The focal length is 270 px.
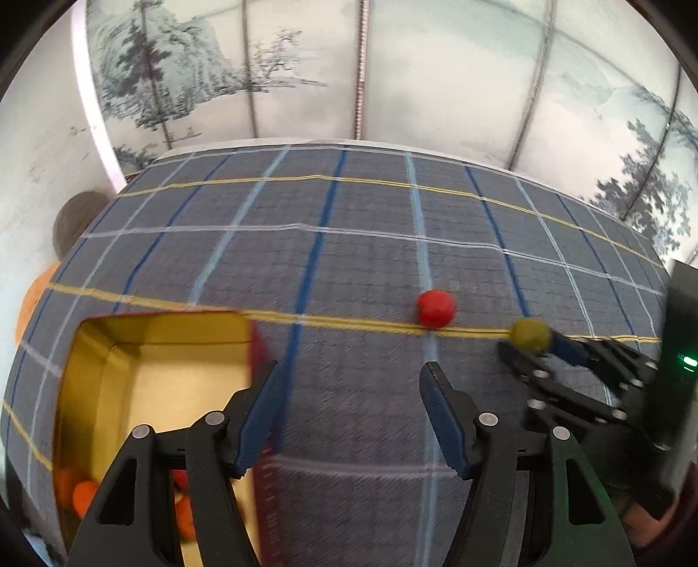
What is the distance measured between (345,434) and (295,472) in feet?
0.138

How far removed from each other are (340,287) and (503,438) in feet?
0.595

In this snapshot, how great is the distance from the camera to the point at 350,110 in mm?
654

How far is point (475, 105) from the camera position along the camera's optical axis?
550mm

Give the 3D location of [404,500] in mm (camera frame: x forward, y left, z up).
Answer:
(130, -34, -129)

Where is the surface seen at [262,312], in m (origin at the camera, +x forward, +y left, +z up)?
(0.210, 0.071, -0.014)

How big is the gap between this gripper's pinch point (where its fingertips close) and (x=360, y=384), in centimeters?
5.5

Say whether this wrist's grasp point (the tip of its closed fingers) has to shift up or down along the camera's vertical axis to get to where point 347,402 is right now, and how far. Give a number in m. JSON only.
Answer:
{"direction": "down", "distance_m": 0.038}

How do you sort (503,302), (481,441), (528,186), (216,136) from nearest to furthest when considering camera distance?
(481,441)
(503,302)
(528,186)
(216,136)

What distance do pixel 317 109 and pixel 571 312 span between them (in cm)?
84.9

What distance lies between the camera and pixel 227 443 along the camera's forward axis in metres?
0.064

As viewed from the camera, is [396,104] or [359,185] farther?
[396,104]

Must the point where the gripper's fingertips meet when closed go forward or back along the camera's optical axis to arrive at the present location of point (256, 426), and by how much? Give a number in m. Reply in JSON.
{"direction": "back", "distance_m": 0.054}

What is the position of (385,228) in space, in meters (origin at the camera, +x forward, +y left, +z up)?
(0.276, -0.038, 0.071)

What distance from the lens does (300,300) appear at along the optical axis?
8.57 inches

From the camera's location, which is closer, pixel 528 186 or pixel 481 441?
pixel 481 441

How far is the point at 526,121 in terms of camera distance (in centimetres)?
53.1

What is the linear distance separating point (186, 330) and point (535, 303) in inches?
12.24

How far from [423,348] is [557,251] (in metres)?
0.256

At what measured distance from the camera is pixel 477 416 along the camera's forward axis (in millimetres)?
72

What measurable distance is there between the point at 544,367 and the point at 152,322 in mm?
265

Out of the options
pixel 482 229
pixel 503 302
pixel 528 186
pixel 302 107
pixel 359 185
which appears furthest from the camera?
pixel 302 107

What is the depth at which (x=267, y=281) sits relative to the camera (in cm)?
22.9

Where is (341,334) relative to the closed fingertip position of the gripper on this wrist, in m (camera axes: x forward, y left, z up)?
(0.070, 0.006, 0.005)

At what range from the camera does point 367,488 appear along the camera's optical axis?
136mm

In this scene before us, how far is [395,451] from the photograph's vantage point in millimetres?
151

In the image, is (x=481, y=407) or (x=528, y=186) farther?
(x=528, y=186)
